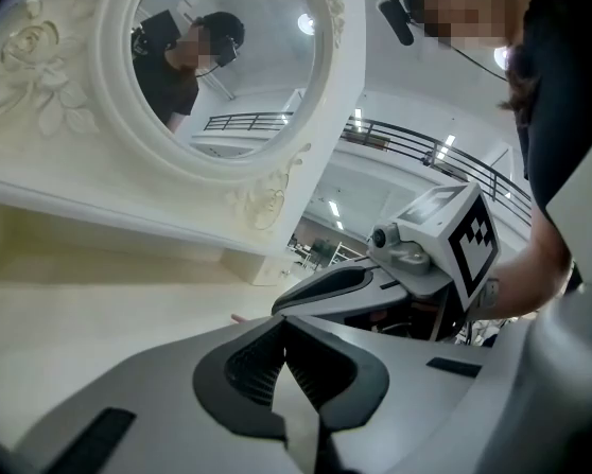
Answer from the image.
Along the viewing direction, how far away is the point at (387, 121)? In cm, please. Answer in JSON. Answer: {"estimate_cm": 285}
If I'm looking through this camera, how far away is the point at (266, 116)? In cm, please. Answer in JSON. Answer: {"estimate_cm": 384}
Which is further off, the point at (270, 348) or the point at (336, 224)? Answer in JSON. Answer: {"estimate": "point at (336, 224)"}
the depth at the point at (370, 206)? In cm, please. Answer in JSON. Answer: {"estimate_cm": 355}
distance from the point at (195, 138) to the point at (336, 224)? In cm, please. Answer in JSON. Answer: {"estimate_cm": 529}
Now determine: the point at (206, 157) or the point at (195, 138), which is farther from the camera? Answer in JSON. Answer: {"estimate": "point at (195, 138)"}
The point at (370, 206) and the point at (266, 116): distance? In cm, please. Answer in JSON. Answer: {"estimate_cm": 368}
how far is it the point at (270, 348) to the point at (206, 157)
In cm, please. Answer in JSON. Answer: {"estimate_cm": 27}
